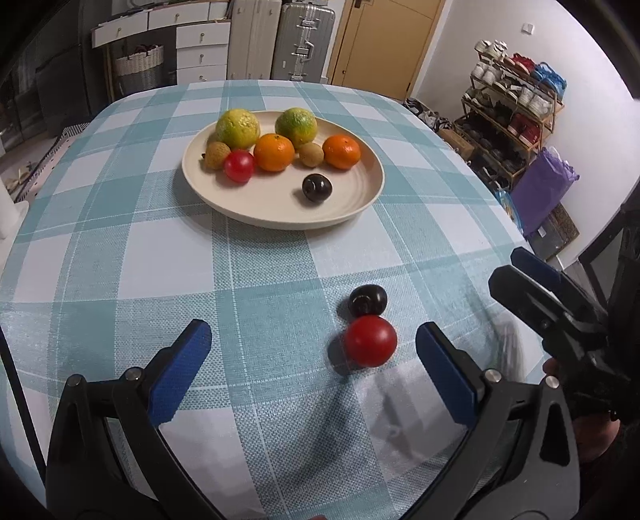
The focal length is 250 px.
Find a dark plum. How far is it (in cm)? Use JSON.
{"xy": [367, 301], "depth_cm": 16.9}
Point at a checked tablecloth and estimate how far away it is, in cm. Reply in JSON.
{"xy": [260, 280], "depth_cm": 18.7}
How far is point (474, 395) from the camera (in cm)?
6.2
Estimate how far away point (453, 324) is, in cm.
19.5
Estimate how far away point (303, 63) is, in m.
1.456
